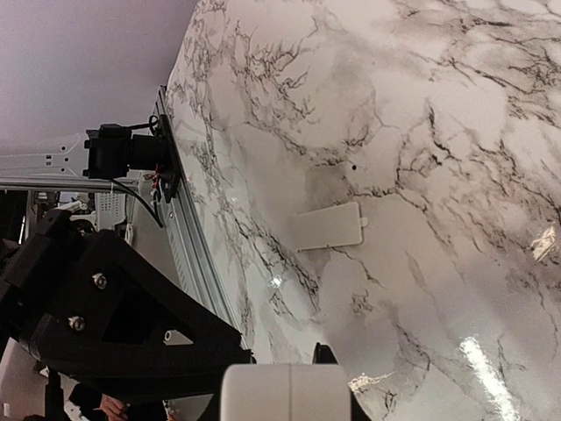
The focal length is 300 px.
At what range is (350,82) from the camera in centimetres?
17.3

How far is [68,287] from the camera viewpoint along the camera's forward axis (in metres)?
0.10

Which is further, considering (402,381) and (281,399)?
(402,381)

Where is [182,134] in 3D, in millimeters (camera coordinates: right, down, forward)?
(-142, -115, 450)

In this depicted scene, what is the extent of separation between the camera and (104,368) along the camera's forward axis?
8.5cm

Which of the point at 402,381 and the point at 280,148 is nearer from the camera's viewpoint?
the point at 402,381

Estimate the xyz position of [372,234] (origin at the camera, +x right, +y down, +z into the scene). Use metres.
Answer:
(0.054, 0.014, 0.159)

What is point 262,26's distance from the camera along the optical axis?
0.26 meters

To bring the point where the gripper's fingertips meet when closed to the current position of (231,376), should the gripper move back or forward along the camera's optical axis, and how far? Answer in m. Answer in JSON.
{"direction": "back", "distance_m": 0.024}

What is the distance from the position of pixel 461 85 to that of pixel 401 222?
0.244 feet

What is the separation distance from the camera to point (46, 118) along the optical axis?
0.54 metres

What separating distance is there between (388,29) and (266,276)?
20.1 cm

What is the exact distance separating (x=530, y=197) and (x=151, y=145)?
506 millimetres

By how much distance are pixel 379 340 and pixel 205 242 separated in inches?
9.90

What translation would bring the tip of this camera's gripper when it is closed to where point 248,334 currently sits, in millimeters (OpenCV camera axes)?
(-26, 67, 173)

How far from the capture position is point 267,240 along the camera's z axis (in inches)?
9.59

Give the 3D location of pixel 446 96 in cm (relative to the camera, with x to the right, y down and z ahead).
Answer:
(8.2, -5.3, 12.1)

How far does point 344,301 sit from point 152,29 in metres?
0.61

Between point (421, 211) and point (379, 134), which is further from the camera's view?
point (379, 134)

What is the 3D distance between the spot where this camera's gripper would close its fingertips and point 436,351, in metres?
0.08

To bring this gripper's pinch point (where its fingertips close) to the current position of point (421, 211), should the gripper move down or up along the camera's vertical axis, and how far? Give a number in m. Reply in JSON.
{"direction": "up", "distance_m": 0.050}

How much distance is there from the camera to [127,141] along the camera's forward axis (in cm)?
45.1

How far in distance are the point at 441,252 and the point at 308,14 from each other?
0.20 meters

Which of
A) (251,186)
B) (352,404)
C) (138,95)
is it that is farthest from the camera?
(138,95)

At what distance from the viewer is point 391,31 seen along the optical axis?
14.4 centimetres

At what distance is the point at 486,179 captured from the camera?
4.21 inches

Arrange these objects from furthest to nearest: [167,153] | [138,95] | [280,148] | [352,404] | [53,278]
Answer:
[138,95]
[167,153]
[280,148]
[53,278]
[352,404]
